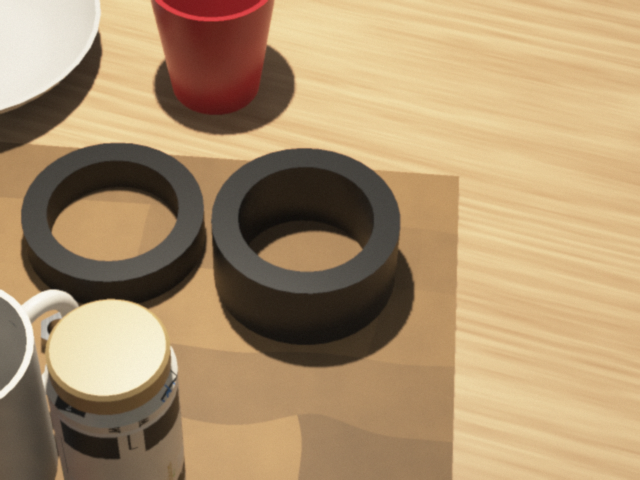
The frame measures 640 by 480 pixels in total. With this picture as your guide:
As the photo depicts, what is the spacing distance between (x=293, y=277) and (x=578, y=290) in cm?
17.5

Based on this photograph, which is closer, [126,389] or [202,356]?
[126,389]

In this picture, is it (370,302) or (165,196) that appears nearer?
(370,302)

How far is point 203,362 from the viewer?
2.747 feet

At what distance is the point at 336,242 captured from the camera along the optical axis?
2.932ft

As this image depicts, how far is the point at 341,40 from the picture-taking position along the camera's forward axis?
100.3 centimetres

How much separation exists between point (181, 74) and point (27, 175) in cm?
11.2

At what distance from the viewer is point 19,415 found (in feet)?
2.338

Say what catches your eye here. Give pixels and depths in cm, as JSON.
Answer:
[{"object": "mug", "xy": [26, 391], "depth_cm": 70.9}]

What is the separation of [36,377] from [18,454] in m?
0.041

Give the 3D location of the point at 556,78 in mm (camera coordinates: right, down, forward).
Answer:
(154, -105, 986)

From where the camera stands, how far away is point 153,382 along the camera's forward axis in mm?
682

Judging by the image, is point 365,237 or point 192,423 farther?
point 365,237

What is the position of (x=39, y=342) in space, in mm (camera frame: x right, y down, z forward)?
(-156, 57, 843)

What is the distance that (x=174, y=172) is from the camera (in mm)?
893

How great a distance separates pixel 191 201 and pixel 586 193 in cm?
24.1

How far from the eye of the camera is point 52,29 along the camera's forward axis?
990 millimetres

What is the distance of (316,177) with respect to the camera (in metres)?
0.873
